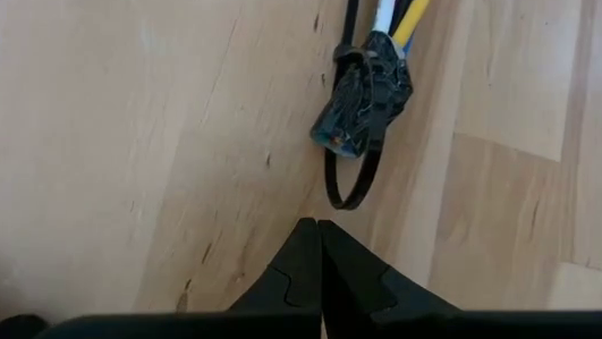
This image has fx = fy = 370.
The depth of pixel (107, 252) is 0.100 m.
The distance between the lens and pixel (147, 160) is 0.105 m.
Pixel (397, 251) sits 0.119 m from the camera.
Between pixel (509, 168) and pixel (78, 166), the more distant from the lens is pixel (509, 168).
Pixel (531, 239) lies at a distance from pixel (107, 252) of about 0.138 m.
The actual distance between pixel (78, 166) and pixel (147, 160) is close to 0.019 m.
